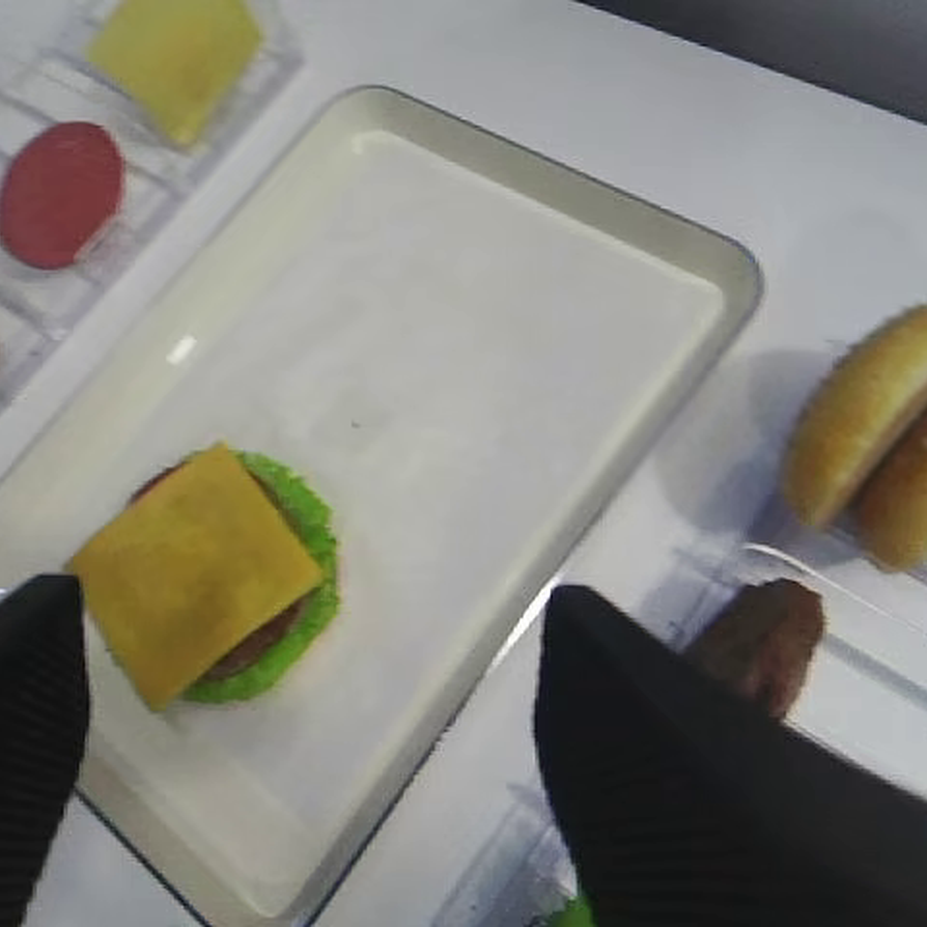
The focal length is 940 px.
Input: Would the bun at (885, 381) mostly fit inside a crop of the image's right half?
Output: Yes
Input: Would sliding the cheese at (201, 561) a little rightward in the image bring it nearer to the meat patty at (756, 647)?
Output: Yes
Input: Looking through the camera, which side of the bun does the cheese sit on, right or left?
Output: Left
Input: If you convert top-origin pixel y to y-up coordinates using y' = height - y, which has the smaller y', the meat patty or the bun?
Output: The meat patty
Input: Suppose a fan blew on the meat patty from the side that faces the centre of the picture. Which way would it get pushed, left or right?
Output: Right
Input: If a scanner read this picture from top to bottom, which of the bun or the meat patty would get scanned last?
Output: The meat patty
